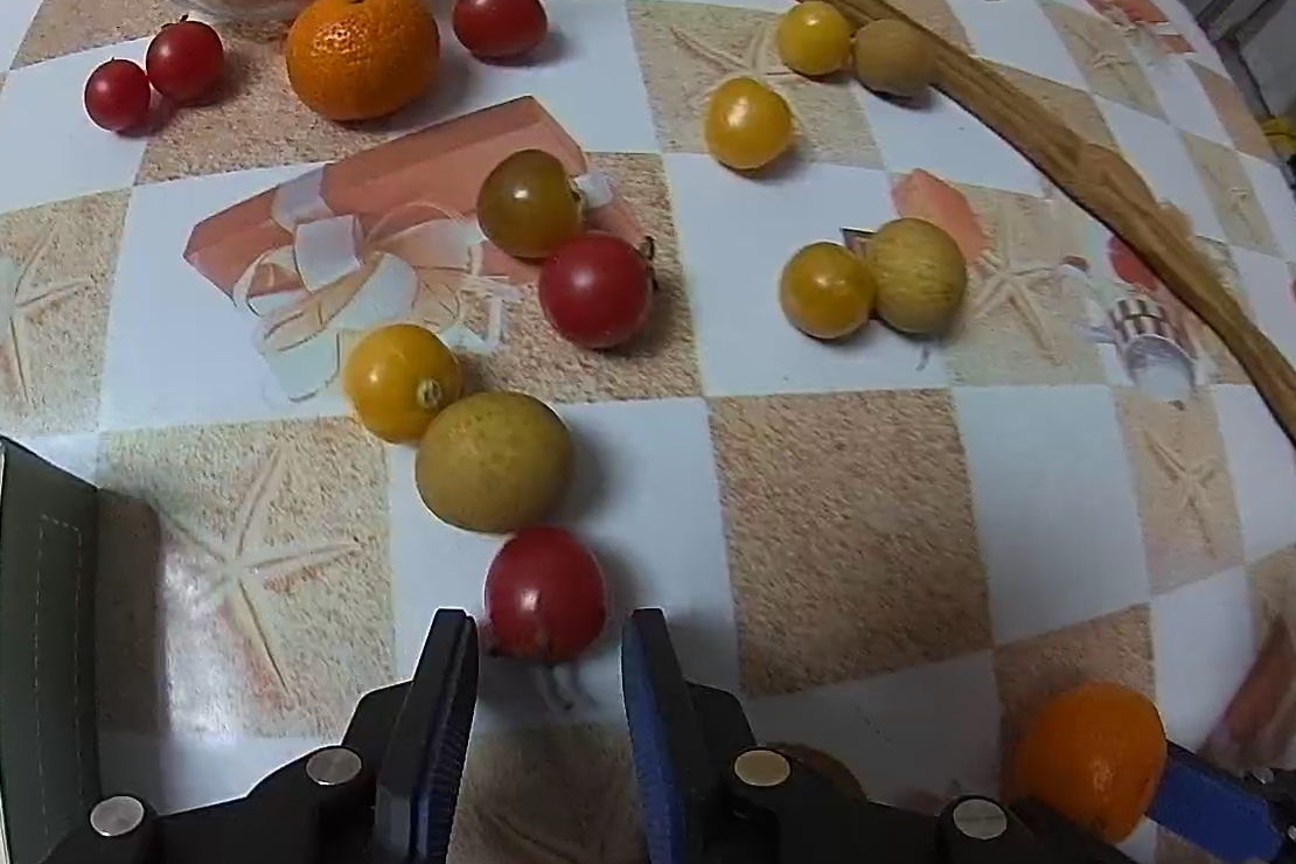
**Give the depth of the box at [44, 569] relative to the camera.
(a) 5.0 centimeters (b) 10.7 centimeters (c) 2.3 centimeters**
b

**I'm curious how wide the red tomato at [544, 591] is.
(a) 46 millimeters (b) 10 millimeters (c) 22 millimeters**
c

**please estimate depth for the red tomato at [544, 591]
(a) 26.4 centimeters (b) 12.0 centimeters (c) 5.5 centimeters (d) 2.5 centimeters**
b

